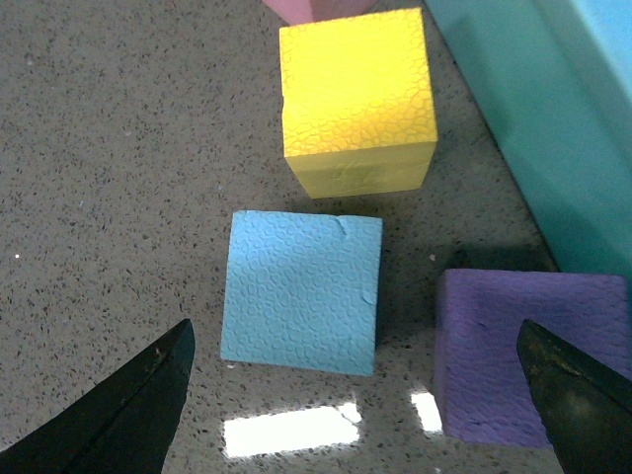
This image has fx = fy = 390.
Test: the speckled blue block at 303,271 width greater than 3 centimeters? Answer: Yes
